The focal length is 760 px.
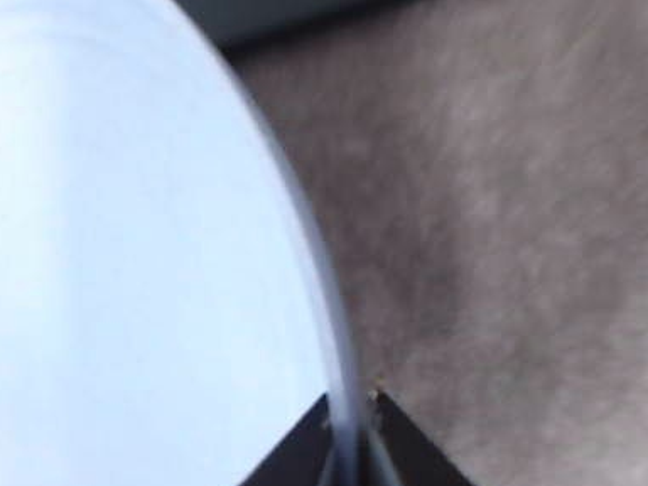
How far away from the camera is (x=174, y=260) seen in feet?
0.565

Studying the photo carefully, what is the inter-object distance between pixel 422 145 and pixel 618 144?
0.194ft

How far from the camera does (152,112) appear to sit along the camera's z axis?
16.8cm

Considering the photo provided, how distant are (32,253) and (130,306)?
0.036m

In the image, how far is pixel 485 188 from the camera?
22.1cm

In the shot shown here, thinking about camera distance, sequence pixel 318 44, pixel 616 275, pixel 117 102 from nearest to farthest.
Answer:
1. pixel 117 102
2. pixel 616 275
3. pixel 318 44

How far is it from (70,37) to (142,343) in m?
0.071

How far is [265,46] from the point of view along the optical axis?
278 mm

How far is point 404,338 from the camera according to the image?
23.2cm

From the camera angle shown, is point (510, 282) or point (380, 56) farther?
point (380, 56)

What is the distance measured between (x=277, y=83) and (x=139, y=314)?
0.121 meters

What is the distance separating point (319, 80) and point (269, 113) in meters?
0.024

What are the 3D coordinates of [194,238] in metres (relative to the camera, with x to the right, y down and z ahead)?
(-0.028, -0.001, 0.168)

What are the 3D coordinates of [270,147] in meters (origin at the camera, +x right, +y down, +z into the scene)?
(-0.008, -0.015, 0.118)

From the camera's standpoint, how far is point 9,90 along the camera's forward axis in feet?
0.625

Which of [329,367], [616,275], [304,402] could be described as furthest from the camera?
[616,275]

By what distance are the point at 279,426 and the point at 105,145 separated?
0.250 ft

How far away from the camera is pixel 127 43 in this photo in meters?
0.166

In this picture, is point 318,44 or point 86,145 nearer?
point 86,145

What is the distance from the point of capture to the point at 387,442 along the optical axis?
4.22 inches

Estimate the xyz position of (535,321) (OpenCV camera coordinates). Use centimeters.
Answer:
(5.8, 2.2, 20.8)

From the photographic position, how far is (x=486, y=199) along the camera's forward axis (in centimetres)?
22.0

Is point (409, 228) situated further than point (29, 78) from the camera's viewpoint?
Yes
